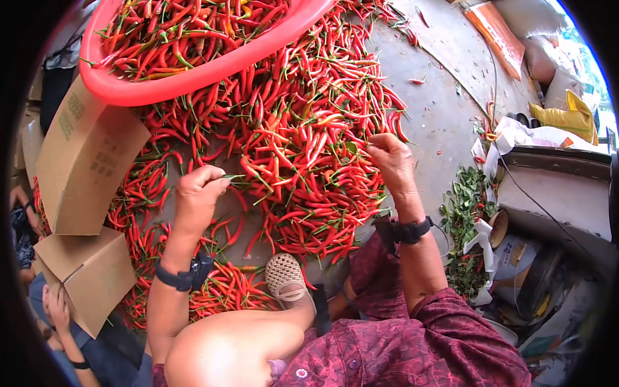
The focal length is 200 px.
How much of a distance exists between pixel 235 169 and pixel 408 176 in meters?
0.363

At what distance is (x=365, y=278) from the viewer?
0.413m

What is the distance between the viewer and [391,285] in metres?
0.382

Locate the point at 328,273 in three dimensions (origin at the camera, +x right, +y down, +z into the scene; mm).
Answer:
(48, 208, 499)

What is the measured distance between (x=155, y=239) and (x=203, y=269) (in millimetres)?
294

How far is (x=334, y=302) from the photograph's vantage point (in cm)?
50.3

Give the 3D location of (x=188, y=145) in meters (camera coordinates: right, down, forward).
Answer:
(-0.293, -0.116, 0.415)

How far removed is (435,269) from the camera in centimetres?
28.2

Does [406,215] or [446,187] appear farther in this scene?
[446,187]

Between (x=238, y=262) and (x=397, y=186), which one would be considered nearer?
(x=397, y=186)

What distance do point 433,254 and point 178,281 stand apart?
411 mm

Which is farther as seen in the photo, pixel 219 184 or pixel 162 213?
pixel 162 213

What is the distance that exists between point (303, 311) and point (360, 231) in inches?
9.61

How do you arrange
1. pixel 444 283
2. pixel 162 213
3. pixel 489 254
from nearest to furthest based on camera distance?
pixel 444 283 → pixel 162 213 → pixel 489 254

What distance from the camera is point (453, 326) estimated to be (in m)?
0.173

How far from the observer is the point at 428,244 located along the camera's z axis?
294 mm

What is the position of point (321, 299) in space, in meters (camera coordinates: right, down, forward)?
(0.030, 0.295, 0.508)

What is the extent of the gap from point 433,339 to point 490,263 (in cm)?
60.4

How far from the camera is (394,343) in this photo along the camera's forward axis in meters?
0.176

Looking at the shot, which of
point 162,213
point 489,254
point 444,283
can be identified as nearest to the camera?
point 444,283

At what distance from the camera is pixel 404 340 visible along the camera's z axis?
17.3 cm

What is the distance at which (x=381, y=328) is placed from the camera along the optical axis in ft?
0.709

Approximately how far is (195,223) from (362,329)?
27.5 centimetres
